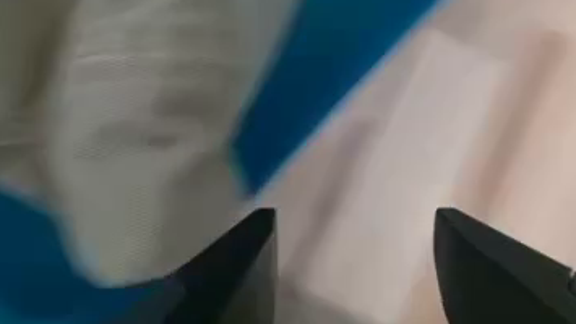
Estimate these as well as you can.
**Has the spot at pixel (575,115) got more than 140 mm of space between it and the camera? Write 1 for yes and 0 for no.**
1

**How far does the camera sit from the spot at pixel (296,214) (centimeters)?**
23.1 cm

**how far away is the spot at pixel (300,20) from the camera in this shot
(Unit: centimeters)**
21.5 cm

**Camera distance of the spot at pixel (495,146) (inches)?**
9.6 in

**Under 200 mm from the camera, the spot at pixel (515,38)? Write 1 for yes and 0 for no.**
0

